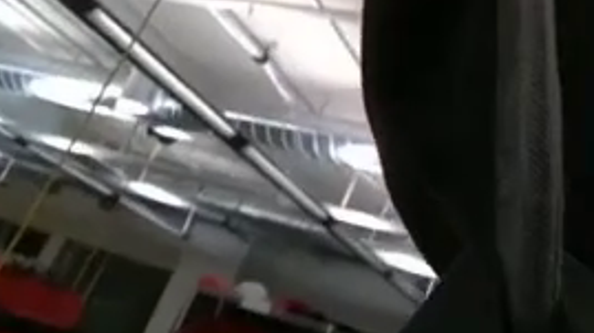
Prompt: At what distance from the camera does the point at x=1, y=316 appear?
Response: 9.5 ft

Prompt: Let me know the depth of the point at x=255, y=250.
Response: 19.8 ft

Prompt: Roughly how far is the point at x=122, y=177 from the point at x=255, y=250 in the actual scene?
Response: 3.9 ft

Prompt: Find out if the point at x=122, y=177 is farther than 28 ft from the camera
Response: No

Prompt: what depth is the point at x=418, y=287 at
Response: 18.7 ft

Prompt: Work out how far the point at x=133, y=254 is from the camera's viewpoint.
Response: 19.7 ft

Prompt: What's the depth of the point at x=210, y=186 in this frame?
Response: 19.6 ft

